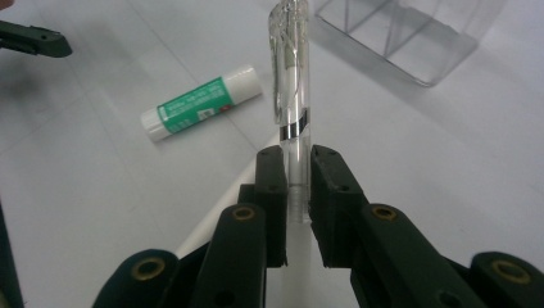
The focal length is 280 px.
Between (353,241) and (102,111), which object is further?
(102,111)

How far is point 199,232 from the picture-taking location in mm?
189

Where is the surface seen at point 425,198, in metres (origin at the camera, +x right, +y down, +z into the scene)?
(0.097, 0.028, 0.175)

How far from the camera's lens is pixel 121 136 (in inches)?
9.67

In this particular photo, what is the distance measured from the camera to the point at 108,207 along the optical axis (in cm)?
21.9

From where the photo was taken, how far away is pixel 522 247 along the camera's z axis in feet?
0.511

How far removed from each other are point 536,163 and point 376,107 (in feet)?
0.332

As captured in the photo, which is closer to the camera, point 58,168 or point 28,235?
point 28,235

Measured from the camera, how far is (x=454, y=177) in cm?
17.7

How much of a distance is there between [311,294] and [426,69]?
179 millimetres

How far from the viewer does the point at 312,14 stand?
25.6cm

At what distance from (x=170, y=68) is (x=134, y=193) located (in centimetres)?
12.3

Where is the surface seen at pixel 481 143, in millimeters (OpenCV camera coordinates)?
(138, -7, 182)

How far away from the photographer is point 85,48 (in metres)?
0.305

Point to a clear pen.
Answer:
[291,109]

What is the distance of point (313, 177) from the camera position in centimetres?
8.8

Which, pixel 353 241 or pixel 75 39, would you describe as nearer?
pixel 353 241

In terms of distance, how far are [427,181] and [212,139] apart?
0.518 feet
